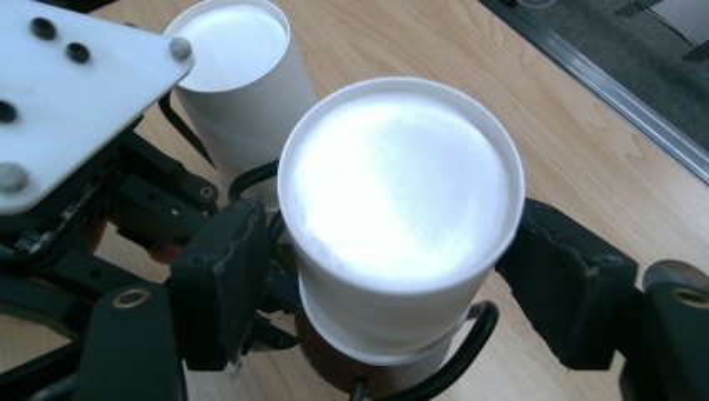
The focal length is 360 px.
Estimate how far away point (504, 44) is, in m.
0.355
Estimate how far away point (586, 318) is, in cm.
6.8
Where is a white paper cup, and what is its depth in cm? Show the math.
Location: (244, 92)
Edge pixels: (184, 109), (296, 50)
Apparent span = sqrt((296 - 184)^2 + (109 - 50)^2) = 127 px
True span: about 5.4 cm
Distance from the camera = focal length * true span / apparent span = 360 * 5.4 / 127 = 15.3 cm
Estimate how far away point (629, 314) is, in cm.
6.4
